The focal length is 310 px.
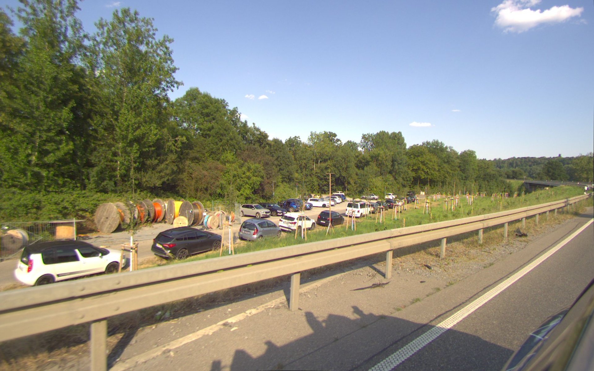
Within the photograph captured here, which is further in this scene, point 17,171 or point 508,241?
point 17,171

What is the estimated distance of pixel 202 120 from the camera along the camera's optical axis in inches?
1943

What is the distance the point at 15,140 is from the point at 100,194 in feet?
23.0

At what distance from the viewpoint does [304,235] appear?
2227cm

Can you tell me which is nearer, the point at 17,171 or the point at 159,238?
the point at 159,238

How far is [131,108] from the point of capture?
29500 mm

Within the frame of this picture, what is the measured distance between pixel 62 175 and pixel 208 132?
71.4ft

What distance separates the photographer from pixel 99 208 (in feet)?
81.6

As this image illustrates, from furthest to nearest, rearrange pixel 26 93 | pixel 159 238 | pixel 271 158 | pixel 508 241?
pixel 271 158, pixel 26 93, pixel 159 238, pixel 508 241

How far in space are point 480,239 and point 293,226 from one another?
62.4ft

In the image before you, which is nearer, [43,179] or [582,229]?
[582,229]

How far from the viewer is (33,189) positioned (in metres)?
25.5

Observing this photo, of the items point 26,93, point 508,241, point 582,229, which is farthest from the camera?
point 26,93

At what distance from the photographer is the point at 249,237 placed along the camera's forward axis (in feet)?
72.1

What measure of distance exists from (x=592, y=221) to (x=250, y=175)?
112 ft

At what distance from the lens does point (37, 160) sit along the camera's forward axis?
2510 centimetres

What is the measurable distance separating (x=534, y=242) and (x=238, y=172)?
117 feet

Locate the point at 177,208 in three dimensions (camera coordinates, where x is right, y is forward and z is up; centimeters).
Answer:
(-1111, 2957, -243)

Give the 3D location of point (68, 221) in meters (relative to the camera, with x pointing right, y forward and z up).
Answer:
(-16.25, 22.18, -2.77)

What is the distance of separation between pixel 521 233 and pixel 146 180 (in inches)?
1188

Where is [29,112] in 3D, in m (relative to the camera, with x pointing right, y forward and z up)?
(-19.92, 23.25, 5.10)

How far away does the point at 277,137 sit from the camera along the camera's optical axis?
221 ft

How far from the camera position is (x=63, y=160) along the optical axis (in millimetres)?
28061
